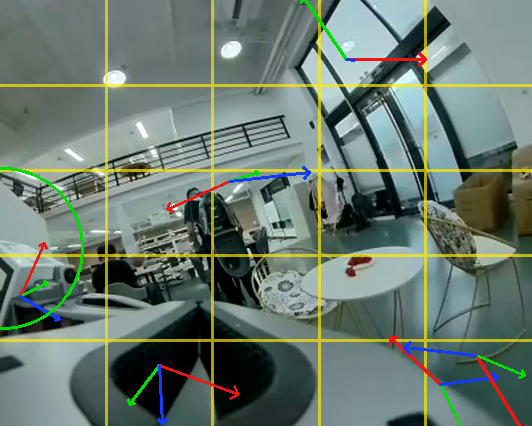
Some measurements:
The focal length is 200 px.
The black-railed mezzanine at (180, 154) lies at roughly 16.0ft from the camera.
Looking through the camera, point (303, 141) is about 18.5ft away.
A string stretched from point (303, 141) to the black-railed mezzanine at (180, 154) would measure 11.3ft.
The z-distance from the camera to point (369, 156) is 14.4ft.
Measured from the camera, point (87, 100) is 11.3ft away.
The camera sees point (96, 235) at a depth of 14.4ft.
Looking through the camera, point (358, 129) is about 14.4ft away.
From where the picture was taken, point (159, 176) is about 14.5ft away.
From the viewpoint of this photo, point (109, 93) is 12.1ft away.
